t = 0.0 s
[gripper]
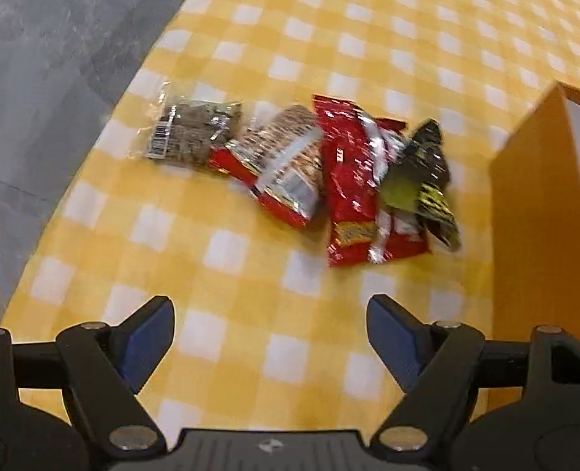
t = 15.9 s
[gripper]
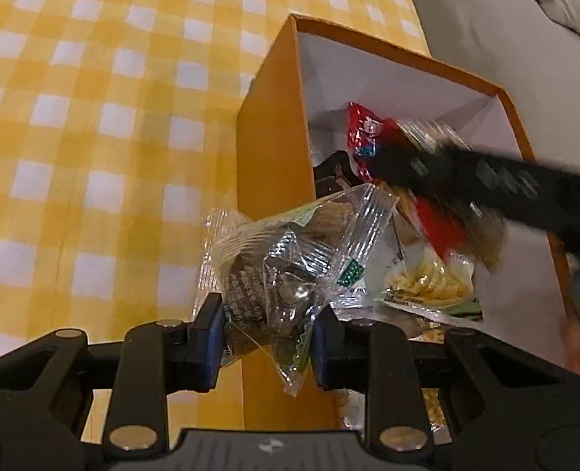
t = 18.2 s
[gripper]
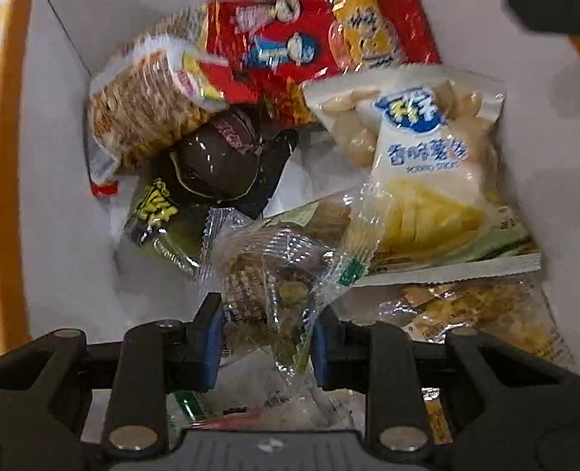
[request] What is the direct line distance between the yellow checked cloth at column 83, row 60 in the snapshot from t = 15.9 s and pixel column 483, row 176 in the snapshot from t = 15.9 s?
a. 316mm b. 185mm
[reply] a. 316mm
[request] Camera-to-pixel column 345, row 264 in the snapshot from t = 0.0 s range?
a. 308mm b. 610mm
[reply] a. 308mm
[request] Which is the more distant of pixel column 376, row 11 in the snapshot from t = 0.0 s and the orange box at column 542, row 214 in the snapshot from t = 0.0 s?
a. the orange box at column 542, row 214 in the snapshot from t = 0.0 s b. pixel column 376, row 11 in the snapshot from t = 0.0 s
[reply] b. pixel column 376, row 11 in the snapshot from t = 0.0 s
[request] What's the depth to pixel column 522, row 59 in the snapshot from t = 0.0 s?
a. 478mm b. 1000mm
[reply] a. 478mm
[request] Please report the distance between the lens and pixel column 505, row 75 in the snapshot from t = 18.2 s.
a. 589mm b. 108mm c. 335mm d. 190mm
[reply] d. 190mm
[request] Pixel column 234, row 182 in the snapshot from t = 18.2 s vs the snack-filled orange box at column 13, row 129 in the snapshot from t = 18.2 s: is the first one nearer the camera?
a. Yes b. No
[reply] b. No
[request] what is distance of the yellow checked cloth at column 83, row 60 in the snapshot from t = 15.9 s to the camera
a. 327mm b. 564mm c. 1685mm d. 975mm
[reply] a. 327mm
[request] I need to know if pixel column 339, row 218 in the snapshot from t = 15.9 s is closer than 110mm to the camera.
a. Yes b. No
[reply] b. No
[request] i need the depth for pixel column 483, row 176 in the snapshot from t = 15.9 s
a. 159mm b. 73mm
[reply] a. 159mm
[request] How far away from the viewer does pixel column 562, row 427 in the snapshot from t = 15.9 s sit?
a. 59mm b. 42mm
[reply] a. 59mm
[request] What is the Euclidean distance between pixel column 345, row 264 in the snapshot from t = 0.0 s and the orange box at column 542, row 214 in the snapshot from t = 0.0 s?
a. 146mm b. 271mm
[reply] a. 146mm
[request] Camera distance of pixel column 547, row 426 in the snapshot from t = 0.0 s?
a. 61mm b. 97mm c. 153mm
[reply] a. 61mm
